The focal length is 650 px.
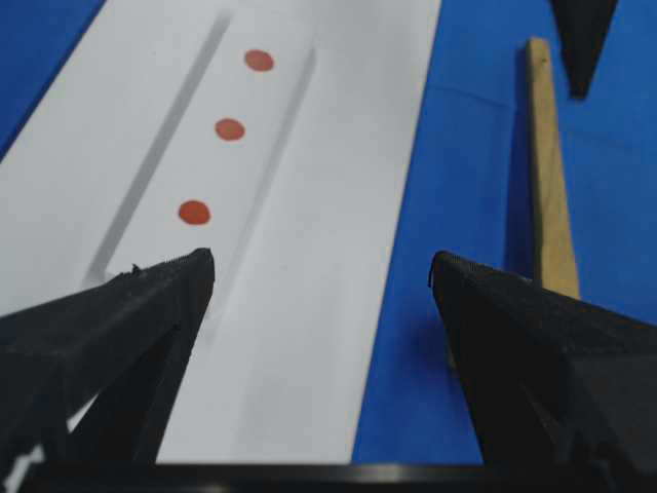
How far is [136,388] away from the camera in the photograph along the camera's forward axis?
133mm

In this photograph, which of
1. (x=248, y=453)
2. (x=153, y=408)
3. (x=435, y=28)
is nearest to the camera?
(x=153, y=408)

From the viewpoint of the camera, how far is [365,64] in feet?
1.489

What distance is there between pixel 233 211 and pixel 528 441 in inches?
9.82

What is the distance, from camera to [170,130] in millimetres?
392

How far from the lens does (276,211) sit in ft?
1.237

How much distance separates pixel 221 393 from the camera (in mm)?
316

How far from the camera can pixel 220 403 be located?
1.030 feet

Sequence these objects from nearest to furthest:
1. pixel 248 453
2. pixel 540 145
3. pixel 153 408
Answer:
1. pixel 153 408
2. pixel 248 453
3. pixel 540 145

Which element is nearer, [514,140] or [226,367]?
[226,367]

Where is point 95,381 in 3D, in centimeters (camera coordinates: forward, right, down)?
(9.8, -3.3, 2.1)

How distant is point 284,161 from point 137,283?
10.77 inches

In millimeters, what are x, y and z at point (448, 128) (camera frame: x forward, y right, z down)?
(444, 88, -77)

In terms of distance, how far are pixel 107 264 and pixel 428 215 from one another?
0.624ft

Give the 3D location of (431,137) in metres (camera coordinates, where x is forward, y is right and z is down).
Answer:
(0.437, 0.076, -0.070)

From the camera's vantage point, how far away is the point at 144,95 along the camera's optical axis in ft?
1.320

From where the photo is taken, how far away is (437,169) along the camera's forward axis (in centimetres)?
42.3

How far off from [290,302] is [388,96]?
0.566ft

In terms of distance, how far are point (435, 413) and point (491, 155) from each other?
0.188 meters

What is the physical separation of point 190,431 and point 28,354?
225 millimetres

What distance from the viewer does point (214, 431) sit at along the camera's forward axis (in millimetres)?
306

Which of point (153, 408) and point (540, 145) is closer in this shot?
point (153, 408)
